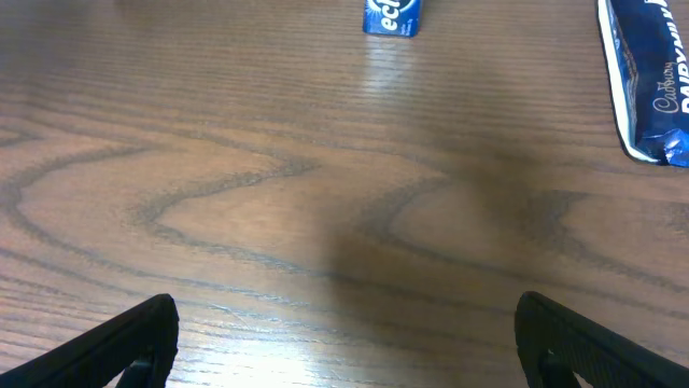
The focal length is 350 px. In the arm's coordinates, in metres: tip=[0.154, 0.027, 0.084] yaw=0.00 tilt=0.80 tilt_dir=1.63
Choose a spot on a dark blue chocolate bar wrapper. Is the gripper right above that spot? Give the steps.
Dark blue chocolate bar wrapper: at (640, 33)
Spot straight below the gripper: (352, 324)
Gap right in the image ≈ 0.179 m
Gap up in the image ≈ 0.167 m
Image right, in the arm's axes = (cos(yaw), sin(yaw)) = (cos(0.00), sin(0.00)) = (1.000, 0.000)
Image up, in the arm's axes = (-sin(yaw), cos(yaw)) = (0.000, 1.000)
Move = gap right · image right + gap up · image up = 0.179 · (1.000, 0.000) + 0.167 · (0.000, 1.000) = (0.179, 0.167) m
Goal = tip + move = (0.154, 0.027) + (0.179, 0.167) = (0.333, 0.194) m
Distance to move = √(0.179² + 0.167²) = 0.245 m
Lined up (within 0.02 m)? 0.245 ≥ 0.02, so no
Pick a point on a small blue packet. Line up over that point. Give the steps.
Small blue packet: at (401, 17)
Spot straight below the gripper: (352, 324)
Gap right in the image ≈ 0.034 m
Gap up in the image ≈ 0.190 m
Image right, in the arm's axes = (cos(yaw), sin(yaw)) = (cos(0.00), sin(0.00)) = (1.000, 0.000)
Image up, in the arm's axes = (-sin(yaw), cos(yaw)) = (0.000, 1.000)
Move = gap right · image right + gap up · image up = 0.034 · (1.000, 0.000) + 0.190 · (0.000, 1.000) = (0.034, 0.190) m
Goal = tip + move = (0.154, 0.027) + (0.034, 0.190) = (0.188, 0.217) m
Distance to move = √(0.034² + 0.190²) = 0.193 m
Lined up before moving (within 0.02 m)? 0.193 ≥ 0.02, so no
